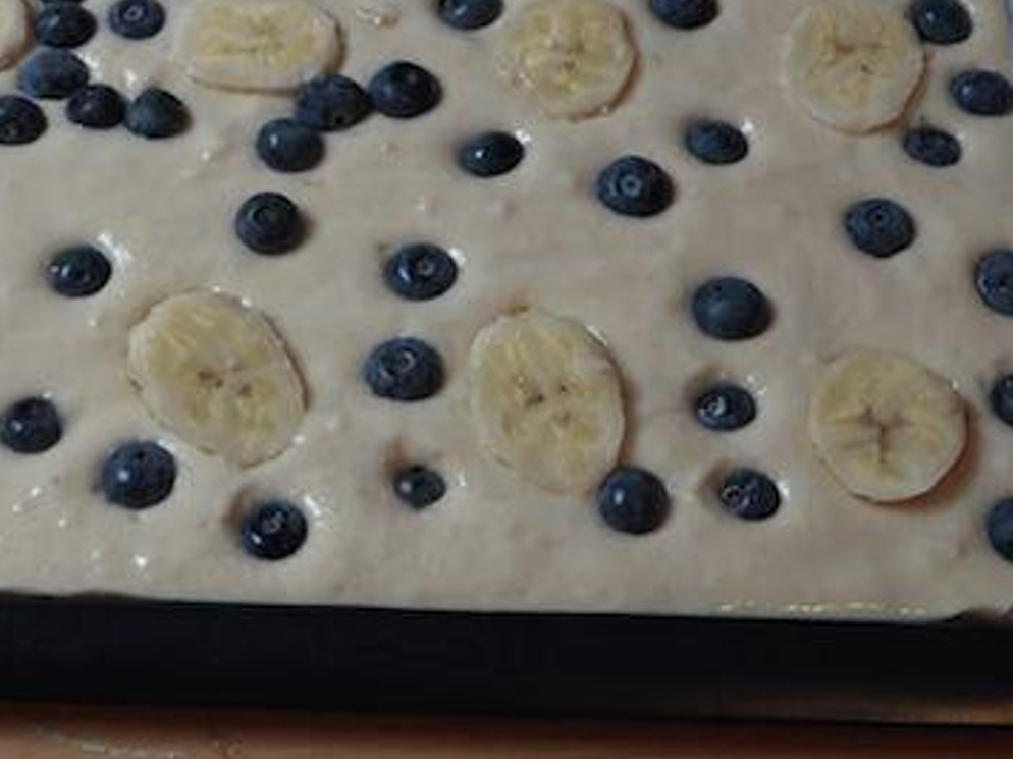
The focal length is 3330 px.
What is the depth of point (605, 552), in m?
0.606
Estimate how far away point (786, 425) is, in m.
0.624
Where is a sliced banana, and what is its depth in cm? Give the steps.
Pixel: (217, 376)
Edges: (148, 313), (290, 442)
Apparent size = sqrt((290 - 148)**2 + (442 - 313)**2) = 192 px
True size ~ 3.6 cm
Distance from the camera = focal length * true size / apparent size = 3330 * 3.6 / 192 = 62.4 cm
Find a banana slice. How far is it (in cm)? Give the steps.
Pixel: (547, 400)
Edges: (503, 316), (591, 488)
Apparent size = sqrt((591 - 503)**2 + (488 - 316)**2) = 193 px
True size ~ 3.6 cm
Distance from the camera = focal length * true size / apparent size = 3330 * 3.6 / 193 = 62.1 cm
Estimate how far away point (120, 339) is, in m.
0.630
